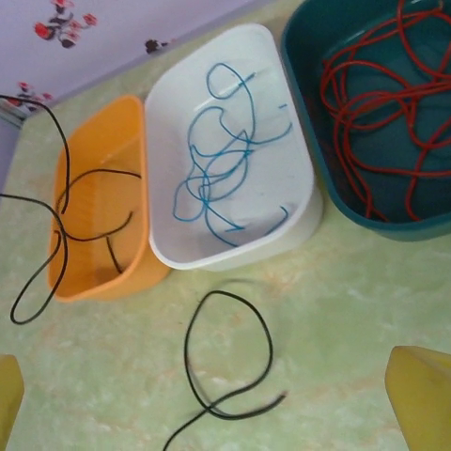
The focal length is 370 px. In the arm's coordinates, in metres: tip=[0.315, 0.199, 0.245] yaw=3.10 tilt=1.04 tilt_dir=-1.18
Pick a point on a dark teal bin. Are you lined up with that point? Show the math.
Dark teal bin: at (439, 206)
Spot straight below the gripper: (390, 390)
Gap right in the picture ≈ 0.065 m
Gap up in the picture ≈ 0.123 m
Picture right, in the arm's axes = (cos(yaw), sin(yaw)) = (cos(3.10), sin(3.10)) = (-0.999, 0.042)
Picture up, in the arm's axes = (-sin(yaw), cos(yaw)) = (-0.042, -0.999)
Move = gap right × picture right + gap up × picture up = 0.065 × (-0.999, 0.042) + 0.123 × (-0.042, -0.999) = (-0.070, -0.120) m
Target = tip + move = (0.315, 0.199) + (-0.070, -0.120) = (0.245, 0.079) m
Distance to move = √((-0.070)² + (-0.120)²) = 0.139 m
Lined up (within 0.02 m)? 0.139 ≥ 0.02, so no
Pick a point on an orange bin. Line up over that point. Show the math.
Orange bin: at (111, 267)
Spot straight below the gripper: (390, 390)
Gap right in the picture ≈ -0.285 m
Gap up in the picture ≈ 0.153 m
Picture right, in the arm's axes = (cos(yaw), sin(yaw)) = (cos(3.10), sin(3.10)) = (-0.999, 0.042)
Picture up, in the arm's axes = (-sin(yaw), cos(yaw)) = (-0.042, -0.999)
Move = gap right × picture right + gap up × picture up = -0.285 × (-0.999, 0.042) + 0.153 × (-0.042, -0.999) = (0.278, -0.165) m
Target = tip + move = (0.315, 0.199) + (0.278, -0.165) = (0.593, 0.034) m
Distance to move = √(0.278² + (-0.165)²) = 0.323 m
Lined up before the move (within 0.02 m)? 0.323 ≥ 0.02, so no
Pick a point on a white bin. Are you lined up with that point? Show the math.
White bin: at (273, 209)
Spot straight below the gripper: (390, 390)
Gap right in the picture ≈ -0.065 m
Gap up in the picture ≈ 0.163 m
Picture right, in the arm's axes = (cos(yaw), sin(yaw)) = (cos(3.10), sin(3.10)) = (-0.999, 0.042)
Picture up, in the arm's axes = (-sin(yaw), cos(yaw)) = (-0.042, -0.999)
Move = gap right × picture right + gap up × picture up = -0.065 × (-0.999, 0.042) + 0.163 × (-0.042, -0.999) = (0.058, -0.166) m
Target = tip + move = (0.315, 0.199) + (0.058, -0.166) = (0.373, 0.033) m
Distance to move = √(0.058² + (-0.166)²) = 0.176 m
Lined up (within 0.02 m)? 0.176 ≥ 0.02, so no
